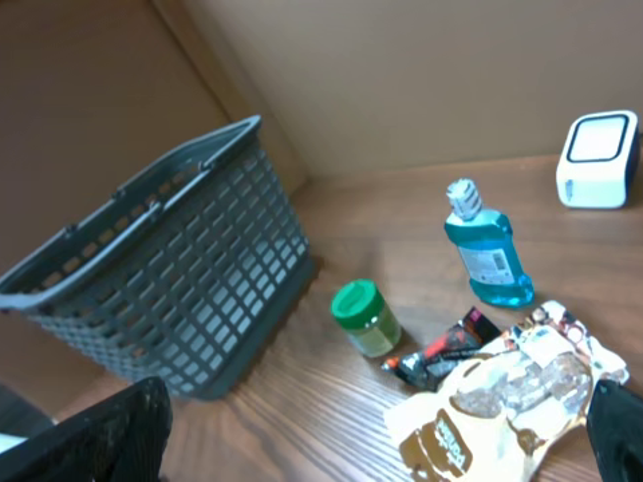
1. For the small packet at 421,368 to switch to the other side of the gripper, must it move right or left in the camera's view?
left
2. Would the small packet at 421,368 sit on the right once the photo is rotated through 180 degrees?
no
